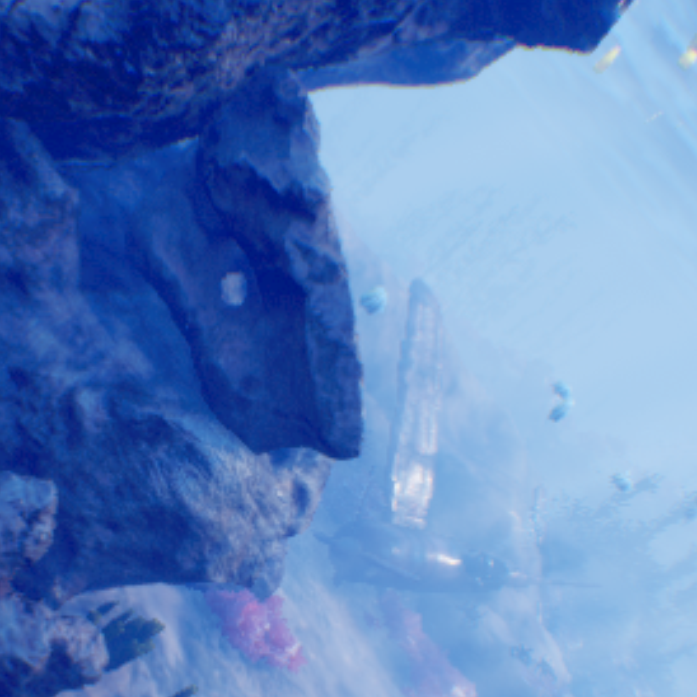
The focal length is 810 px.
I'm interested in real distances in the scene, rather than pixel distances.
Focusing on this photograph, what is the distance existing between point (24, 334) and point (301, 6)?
3455mm

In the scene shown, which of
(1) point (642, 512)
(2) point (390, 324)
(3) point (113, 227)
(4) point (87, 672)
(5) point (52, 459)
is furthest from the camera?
(1) point (642, 512)

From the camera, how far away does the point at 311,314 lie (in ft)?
24.4

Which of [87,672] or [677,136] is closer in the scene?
[87,672]

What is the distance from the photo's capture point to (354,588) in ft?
57.1

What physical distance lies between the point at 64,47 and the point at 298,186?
217cm

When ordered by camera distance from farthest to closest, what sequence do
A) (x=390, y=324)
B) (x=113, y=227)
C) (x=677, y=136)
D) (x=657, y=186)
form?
(x=657, y=186) → (x=677, y=136) → (x=390, y=324) → (x=113, y=227)

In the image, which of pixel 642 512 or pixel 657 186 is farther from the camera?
pixel 657 186

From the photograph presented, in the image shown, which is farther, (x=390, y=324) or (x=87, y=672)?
(x=390, y=324)

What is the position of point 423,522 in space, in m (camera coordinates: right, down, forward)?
(1.80, 4.43, 20.33)

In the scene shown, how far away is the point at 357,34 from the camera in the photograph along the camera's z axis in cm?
744

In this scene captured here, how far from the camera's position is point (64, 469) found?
703 centimetres

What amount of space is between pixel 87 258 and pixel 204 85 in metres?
2.65

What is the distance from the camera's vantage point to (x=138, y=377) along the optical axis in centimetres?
763

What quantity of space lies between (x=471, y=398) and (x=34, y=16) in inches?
847

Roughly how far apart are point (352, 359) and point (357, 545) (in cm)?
1003

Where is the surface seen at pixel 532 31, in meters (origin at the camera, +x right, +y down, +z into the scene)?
(1.49, -2.59, 7.99)

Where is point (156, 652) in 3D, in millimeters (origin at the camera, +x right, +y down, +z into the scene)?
(-2375, 3761, 9369)

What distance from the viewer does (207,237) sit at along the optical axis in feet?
27.2

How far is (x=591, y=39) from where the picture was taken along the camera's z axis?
25.9ft

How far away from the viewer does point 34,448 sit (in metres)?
6.94

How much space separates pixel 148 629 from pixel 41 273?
13.1 feet

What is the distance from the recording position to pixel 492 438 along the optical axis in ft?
86.1
